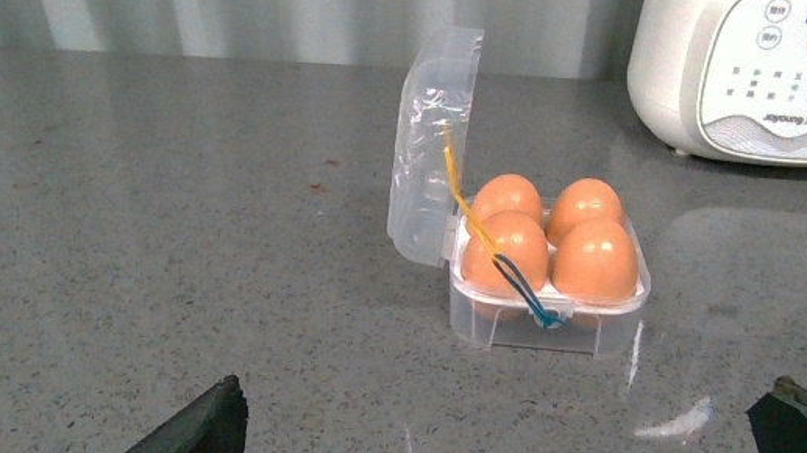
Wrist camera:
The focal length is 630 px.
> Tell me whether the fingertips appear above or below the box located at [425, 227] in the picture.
below
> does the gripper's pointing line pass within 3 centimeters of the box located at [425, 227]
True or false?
false
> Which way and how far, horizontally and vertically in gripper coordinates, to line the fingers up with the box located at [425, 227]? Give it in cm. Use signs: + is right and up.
(-1.7, -6.1)
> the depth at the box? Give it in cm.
29.5
